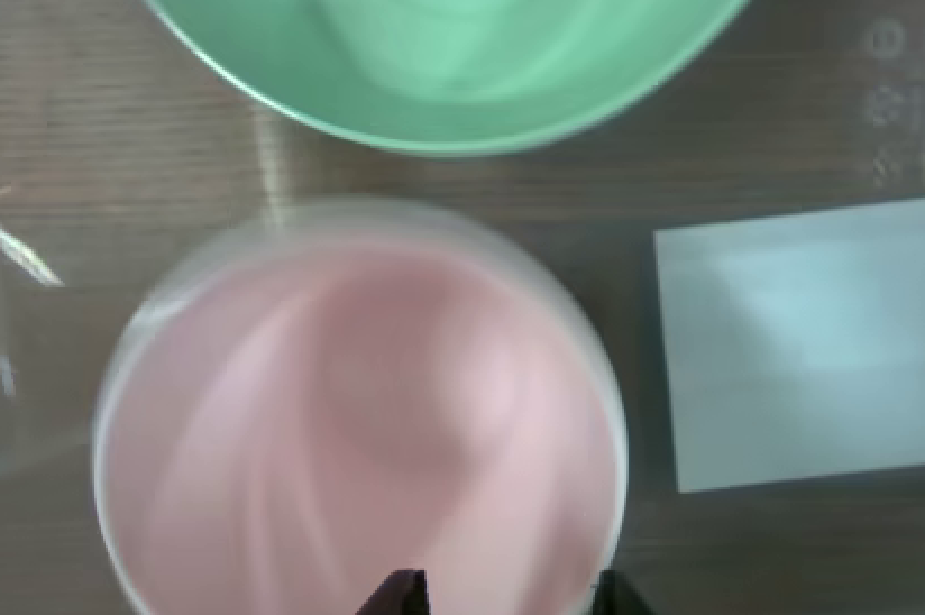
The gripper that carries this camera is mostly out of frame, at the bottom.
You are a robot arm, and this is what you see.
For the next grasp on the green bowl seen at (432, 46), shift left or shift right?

Left.

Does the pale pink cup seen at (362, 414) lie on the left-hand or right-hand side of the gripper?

Left.

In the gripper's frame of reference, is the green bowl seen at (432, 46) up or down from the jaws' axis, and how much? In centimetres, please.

Up 6.1 cm.

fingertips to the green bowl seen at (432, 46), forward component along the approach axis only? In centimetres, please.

10.5 cm.

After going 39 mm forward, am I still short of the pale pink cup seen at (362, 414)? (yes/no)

Yes.

